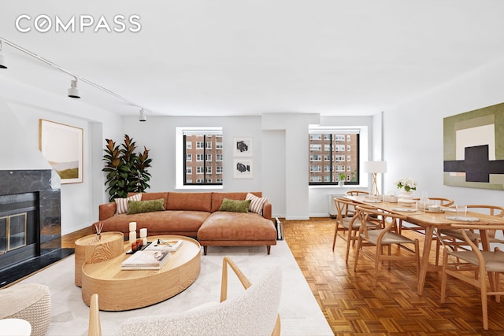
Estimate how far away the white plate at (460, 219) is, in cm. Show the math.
Edges: (445, 217), (478, 220)
Real size ≈ 33.3 cm
Size in the image = √((478 − 445)² + (220 − 217)²) = 33 px
Focal length ≈ 250 px
Depth = focal length × real size ÷ size in the image = 250 × 33.3 ÷ 33 = 252.3 cm
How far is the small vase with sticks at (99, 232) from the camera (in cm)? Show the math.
Edges: (98, 222), (98, 241)
Real size ≈ 21.4 cm
Size in the image = 241 − 222 = 19 px
Depth = focal length × real size ÷ size in the image = 250 × 21.4 ÷ 19 = 281.6 cm
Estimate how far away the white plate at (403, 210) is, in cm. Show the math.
Edges: (392, 208), (416, 211)
Real size ≈ 29.1 cm
Size in the image = √((416 − 392)² + (211 − 208)²) = 24 px
Depth = focal length × real size ÷ size in the image = 250 × 29.1 ÷ 24 = 303.1 cm
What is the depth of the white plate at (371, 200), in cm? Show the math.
Edges: (363, 200), (381, 201)
Real size ≈ 27.4 cm
Size in the image = √((381 − 363)² + (201 − 200)²) = 18 px
Depth = focal length × real size ÷ size in the image = 250 × 27.4 ÷ 18 = 380.6 cm
